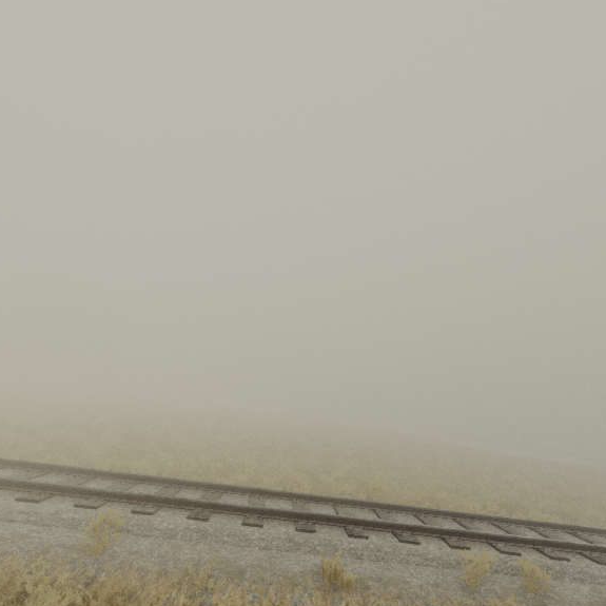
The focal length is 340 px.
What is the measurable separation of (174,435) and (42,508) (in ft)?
50.7

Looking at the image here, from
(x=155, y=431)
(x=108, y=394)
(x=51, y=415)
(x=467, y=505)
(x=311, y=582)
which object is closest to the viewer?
(x=311, y=582)

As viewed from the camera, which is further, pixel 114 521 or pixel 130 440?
pixel 130 440

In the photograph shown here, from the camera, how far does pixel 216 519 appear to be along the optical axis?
279 inches

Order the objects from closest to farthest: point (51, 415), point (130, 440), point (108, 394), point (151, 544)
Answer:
1. point (151, 544)
2. point (130, 440)
3. point (51, 415)
4. point (108, 394)

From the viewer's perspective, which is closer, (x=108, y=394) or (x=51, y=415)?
(x=51, y=415)

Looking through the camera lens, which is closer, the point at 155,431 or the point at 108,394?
the point at 155,431

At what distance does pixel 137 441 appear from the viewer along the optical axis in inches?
625

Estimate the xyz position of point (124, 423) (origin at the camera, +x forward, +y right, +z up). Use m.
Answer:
(21.63, -10.98, -7.45)

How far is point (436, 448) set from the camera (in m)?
32.5

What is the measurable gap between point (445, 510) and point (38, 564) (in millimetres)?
8673

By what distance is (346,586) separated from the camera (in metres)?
5.42

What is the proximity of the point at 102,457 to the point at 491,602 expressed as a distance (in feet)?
40.3

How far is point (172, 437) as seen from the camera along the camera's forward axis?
18646 mm

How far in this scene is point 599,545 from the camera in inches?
301

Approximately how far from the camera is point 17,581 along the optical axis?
473 cm

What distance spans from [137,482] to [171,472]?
268cm

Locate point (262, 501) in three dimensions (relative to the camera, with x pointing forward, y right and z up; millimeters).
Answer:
(8475, -953, -4841)

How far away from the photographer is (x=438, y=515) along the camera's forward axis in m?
8.98

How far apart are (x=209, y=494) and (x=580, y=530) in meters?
9.91

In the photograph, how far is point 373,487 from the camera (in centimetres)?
1159
